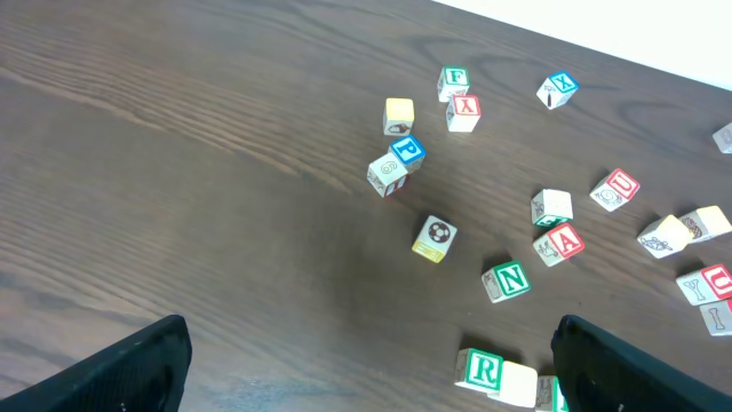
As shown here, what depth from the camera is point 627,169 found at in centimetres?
44.8

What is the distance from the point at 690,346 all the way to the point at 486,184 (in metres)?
0.25

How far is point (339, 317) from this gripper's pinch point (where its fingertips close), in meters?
0.26

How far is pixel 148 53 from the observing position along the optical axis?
0.46 m

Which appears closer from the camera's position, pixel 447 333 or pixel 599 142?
pixel 447 333

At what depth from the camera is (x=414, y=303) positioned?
0.35m

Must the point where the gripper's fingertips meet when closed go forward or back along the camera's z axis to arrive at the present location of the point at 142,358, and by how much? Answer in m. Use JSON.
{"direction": "back", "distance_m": 0.018}

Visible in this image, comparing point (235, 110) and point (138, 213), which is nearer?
point (138, 213)

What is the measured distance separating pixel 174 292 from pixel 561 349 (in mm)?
340

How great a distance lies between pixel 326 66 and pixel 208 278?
293mm

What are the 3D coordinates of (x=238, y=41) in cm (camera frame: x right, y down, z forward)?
(-16.9, -21.4, 48.0)

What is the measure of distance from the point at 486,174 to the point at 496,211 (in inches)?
1.83

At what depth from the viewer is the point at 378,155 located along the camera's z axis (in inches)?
16.68

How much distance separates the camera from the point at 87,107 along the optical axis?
41.7 centimetres

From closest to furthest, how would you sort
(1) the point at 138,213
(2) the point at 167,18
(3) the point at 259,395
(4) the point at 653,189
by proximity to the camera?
(3) the point at 259,395, (1) the point at 138,213, (4) the point at 653,189, (2) the point at 167,18

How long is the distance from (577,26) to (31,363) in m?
0.72

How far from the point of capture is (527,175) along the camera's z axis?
16.97 inches

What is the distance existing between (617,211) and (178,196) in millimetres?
482

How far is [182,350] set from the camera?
94mm

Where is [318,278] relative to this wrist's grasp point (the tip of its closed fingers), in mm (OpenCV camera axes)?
(-47, 36, 262)

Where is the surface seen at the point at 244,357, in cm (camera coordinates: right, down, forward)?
(-10.8, 13.2, 32.2)

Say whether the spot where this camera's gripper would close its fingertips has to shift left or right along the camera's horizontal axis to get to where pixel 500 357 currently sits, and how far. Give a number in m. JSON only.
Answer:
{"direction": "right", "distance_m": 0.112}

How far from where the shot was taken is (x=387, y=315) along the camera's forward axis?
0.35 meters

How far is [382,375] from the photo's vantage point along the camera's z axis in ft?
1.07

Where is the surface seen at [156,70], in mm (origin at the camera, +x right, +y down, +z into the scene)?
(-259, -166, 448)

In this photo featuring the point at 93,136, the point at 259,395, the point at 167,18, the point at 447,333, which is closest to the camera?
the point at 259,395

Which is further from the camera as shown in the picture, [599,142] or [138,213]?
[599,142]
